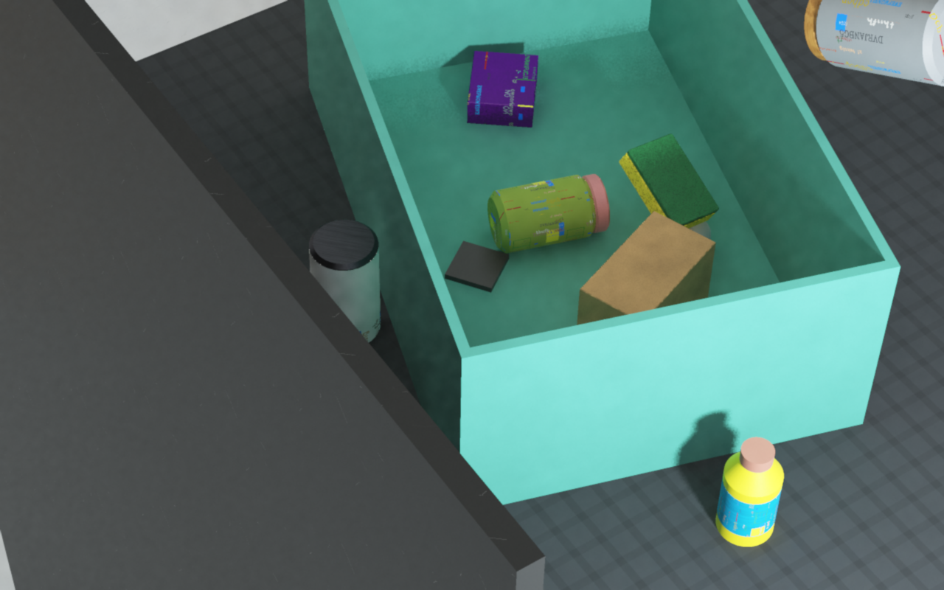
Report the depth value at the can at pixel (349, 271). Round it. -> 2.0 m
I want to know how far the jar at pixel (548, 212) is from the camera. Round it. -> 2.1 m
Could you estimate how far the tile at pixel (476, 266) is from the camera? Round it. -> 2.2 m
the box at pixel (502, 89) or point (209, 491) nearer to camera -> Point (209, 491)
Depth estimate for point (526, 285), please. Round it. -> 2.1 m
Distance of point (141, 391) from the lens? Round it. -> 1.8 m
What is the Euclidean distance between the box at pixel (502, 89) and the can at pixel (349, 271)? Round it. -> 0.4 m
